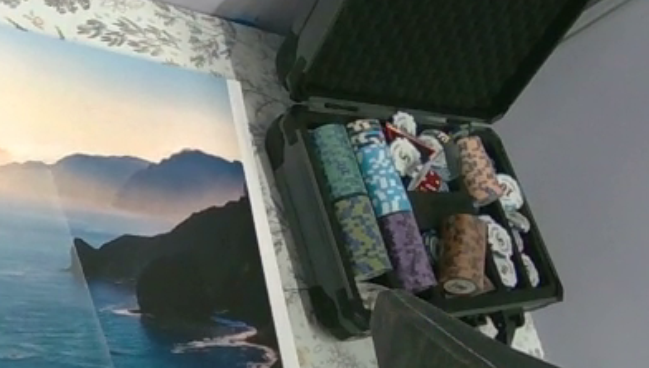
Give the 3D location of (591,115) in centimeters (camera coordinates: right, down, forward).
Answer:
(30.2, -7.9, 90.7)

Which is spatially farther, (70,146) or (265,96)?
(265,96)

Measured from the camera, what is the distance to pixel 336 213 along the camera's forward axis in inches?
24.67

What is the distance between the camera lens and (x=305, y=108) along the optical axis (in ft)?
2.156

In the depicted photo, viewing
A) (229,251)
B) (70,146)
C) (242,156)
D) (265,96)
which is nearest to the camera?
(70,146)

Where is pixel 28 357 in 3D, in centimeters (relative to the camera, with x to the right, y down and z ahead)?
(-18.9, 11.1, 42.7)

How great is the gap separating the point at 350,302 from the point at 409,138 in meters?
0.207

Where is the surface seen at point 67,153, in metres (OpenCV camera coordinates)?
(-0.195, -0.024, 0.515)

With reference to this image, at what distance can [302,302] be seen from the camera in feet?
2.040

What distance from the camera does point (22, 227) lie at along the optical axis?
46.2 centimetres

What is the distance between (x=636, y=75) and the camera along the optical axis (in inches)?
34.51

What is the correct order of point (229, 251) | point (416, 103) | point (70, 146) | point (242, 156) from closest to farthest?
point (70, 146), point (229, 251), point (242, 156), point (416, 103)

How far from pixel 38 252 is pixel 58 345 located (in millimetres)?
66

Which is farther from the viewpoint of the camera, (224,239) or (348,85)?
(348,85)

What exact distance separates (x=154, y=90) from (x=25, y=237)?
0.645 feet

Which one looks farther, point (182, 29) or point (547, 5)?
point (547, 5)

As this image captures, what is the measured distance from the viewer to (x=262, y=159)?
0.662 m

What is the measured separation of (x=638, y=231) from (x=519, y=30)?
264 millimetres

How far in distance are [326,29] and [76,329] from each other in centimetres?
32.5

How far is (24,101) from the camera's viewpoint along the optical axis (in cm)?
50.8

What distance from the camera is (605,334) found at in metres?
0.876

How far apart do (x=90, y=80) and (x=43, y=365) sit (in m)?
0.242

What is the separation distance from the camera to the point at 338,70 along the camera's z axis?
2.176 ft
